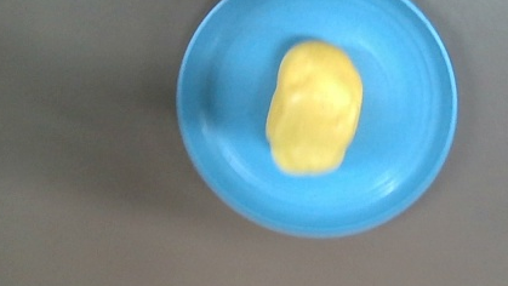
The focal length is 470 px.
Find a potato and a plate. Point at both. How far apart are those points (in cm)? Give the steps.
Potato: at (315, 107), depth ≈ 29.3 cm
Plate: at (398, 43), depth ≈ 31.1 cm
Offset across the image ≈ 7.2 cm
Depth offset = 31.1 - 29.3 = 1.8 cm
Distance = sqrt(offset across the image^2 + depth offset^2) = sqrt(7.2^2 + 1.8^2) = 7.4 cm
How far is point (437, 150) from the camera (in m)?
0.333
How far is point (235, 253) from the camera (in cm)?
41.5
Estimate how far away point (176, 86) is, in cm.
35.2
